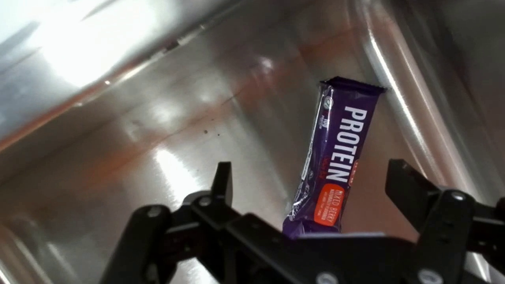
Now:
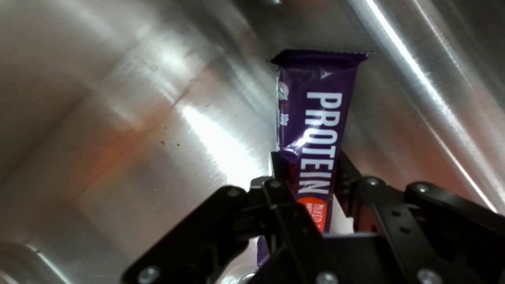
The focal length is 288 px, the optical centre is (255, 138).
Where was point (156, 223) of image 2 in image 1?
hidden
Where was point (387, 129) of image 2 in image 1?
[378, 140]
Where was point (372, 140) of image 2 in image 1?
[367, 147]
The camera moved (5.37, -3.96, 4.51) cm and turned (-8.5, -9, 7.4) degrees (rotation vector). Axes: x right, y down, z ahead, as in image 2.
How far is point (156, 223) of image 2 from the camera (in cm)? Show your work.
Match in image 1: hidden, so can't triangulate
Depth by eye ≈ 20.9 cm
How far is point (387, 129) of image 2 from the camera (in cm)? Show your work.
Match in image 1: (378, 140)
Lens distortion: small
With the camera's turn undone = (378, 140) rotated by (8.5, 9, -7.4) degrees = (434, 75)
Shift in y = 75 − 129 = -54 px
Pixels from centre = 75 − 138 = -63 px
Depth = (focal length × move down − pixels from centre × move ahead) ÷ shift = (288 × (-3.96) − (-63) × 4.51) ÷ (-54) = (-1140.48 − (-284.13)) ÷ (-54) = -856.35 ÷ (-54) = 15.9 cm
